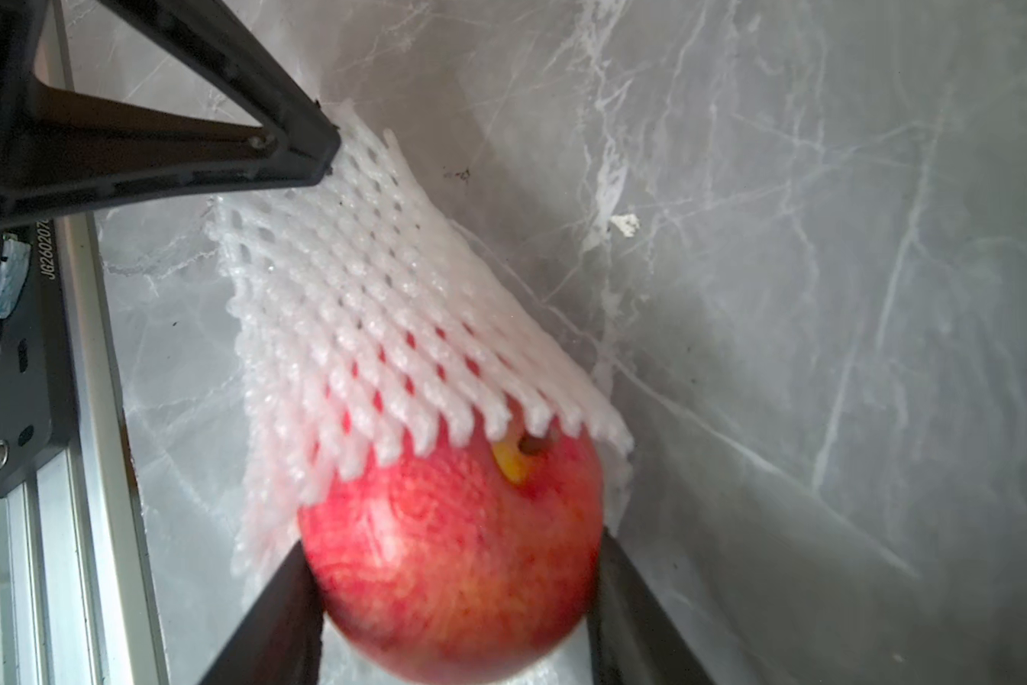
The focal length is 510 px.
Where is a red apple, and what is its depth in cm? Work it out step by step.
Position in the image: (454, 579)
Endpoints: (319, 587), (601, 535)
Apparent size = √((601 - 319)² + (587 - 535)²) = 287 px
Physical size ≈ 4.9 cm
Distance from the camera = focal length × physical size / apparent size = 510 × 4.9 / 287 = 8.7 cm
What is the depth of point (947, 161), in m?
0.12
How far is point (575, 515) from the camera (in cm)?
8.9
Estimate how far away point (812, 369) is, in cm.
11.8
